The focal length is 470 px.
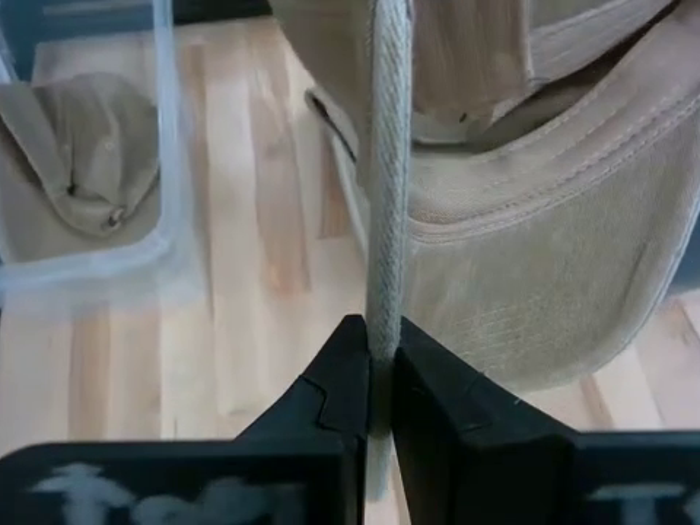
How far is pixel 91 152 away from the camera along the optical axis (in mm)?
421

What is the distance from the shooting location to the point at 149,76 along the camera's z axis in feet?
1.629

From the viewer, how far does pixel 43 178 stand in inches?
15.16

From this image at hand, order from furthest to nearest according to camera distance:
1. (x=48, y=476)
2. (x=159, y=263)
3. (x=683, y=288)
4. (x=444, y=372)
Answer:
(x=683, y=288) → (x=159, y=263) → (x=444, y=372) → (x=48, y=476)

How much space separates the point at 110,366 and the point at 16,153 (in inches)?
7.45

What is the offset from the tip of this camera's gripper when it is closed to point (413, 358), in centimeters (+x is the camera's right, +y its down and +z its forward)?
(0.3, -0.2, -2.7)

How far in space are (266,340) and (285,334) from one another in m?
0.017

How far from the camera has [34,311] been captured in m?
0.407

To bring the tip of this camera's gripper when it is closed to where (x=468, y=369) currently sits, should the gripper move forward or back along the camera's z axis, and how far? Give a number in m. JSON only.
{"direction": "back", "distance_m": 0.032}

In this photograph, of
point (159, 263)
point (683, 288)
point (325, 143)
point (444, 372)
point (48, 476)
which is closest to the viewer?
point (48, 476)

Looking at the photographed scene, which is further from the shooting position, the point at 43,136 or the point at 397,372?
the point at 43,136

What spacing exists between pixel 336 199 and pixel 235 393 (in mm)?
196

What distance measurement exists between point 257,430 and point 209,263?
1.259 ft

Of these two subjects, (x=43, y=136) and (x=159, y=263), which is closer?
(x=159, y=263)

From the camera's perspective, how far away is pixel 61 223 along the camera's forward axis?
0.399 metres

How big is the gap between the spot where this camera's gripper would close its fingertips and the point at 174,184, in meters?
0.219

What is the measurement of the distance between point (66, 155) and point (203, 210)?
5.03 inches

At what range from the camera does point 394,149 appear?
81mm

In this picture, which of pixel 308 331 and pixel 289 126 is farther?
pixel 289 126

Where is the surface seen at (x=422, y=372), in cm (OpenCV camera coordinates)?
(1.2, 1.8, 7.7)

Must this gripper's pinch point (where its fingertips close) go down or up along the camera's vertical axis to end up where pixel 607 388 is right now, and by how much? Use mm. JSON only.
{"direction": "down", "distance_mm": 85}

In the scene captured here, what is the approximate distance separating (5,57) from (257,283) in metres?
0.328

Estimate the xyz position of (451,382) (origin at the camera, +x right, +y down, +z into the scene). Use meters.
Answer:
(0.015, 0.018, 0.073)

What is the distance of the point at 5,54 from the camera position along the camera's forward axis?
1.467 feet

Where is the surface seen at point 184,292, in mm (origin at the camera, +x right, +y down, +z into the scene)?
(-146, 26, 415)

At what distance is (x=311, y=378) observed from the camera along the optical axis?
7.5cm

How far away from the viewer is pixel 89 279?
27.6 centimetres
